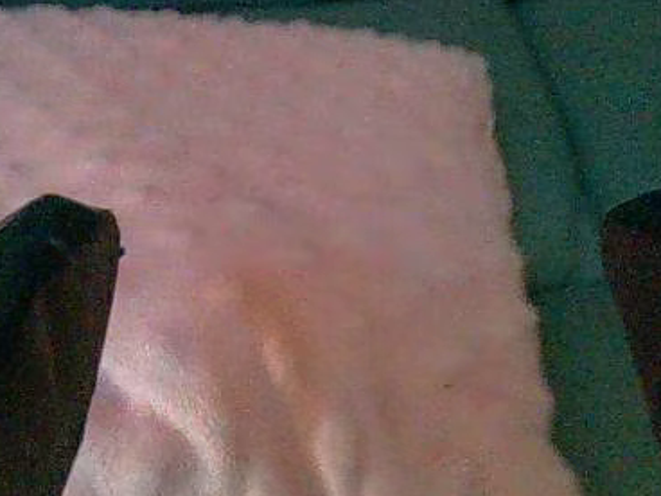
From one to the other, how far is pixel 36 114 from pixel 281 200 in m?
0.094

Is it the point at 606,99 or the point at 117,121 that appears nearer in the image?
the point at 117,121

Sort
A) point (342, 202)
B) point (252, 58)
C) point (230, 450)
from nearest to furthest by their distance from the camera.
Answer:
point (230, 450)
point (342, 202)
point (252, 58)

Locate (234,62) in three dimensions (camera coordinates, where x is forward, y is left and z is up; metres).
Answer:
(0.282, 0.038, 0.074)

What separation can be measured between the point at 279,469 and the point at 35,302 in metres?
0.088

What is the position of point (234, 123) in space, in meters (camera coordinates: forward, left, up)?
(0.247, 0.033, 0.043)

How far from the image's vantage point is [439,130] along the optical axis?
0.849ft

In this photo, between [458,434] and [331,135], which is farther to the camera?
[331,135]

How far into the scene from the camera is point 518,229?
29.0cm

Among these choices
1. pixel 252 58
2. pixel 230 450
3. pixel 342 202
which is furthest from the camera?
pixel 252 58

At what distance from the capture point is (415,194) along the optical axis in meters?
0.225

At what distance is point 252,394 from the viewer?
15.1cm

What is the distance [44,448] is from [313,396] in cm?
8.6

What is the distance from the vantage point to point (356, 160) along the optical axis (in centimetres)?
23.6

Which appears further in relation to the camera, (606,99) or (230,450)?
(606,99)

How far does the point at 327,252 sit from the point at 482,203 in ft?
0.200

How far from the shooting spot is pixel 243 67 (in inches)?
11.03

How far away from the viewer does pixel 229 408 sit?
0.148 metres

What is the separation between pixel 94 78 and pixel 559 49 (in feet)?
0.859

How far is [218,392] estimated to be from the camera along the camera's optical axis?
14.9 centimetres

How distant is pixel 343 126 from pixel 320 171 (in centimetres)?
3.3

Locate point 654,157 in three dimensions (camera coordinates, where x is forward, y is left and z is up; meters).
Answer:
(0.320, -0.142, 0.040)

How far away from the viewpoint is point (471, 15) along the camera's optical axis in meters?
0.440
